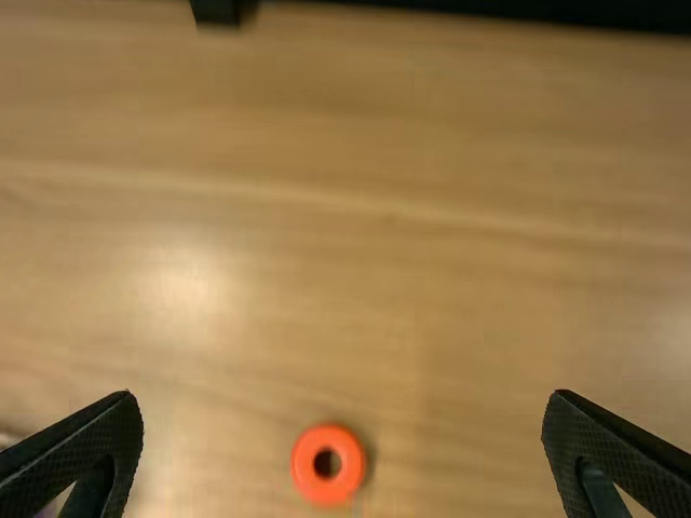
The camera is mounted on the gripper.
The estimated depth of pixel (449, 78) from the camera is 0.404 m.
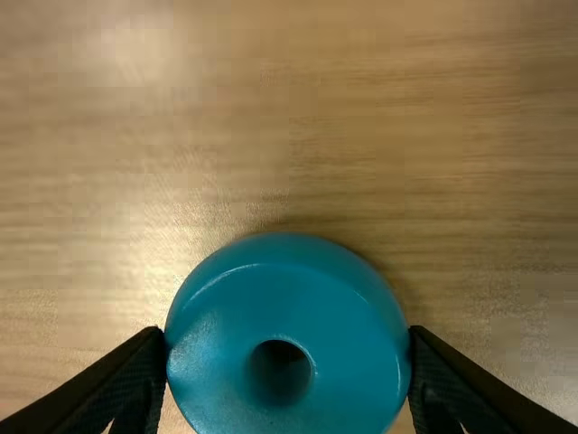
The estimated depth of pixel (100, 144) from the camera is 0.103 m.
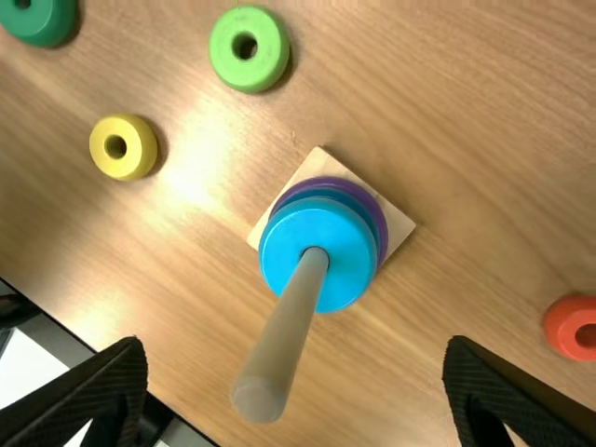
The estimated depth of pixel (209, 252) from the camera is 0.285 m.
